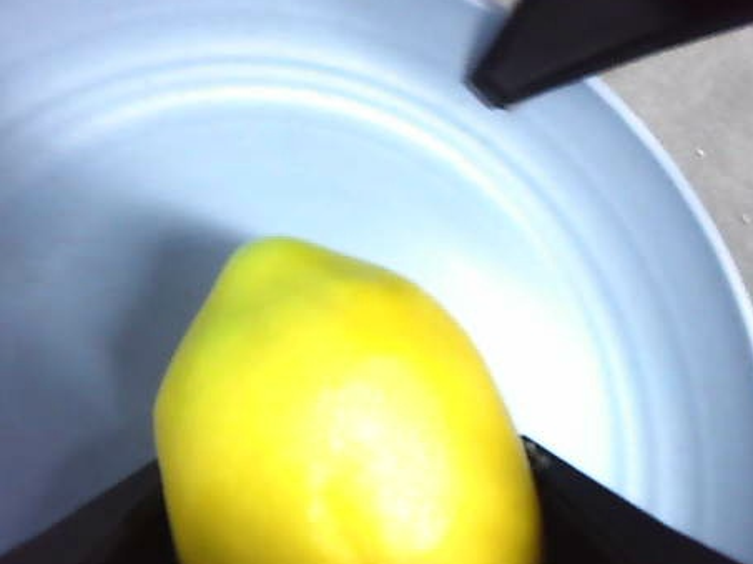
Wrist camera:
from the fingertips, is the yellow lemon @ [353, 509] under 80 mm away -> Yep
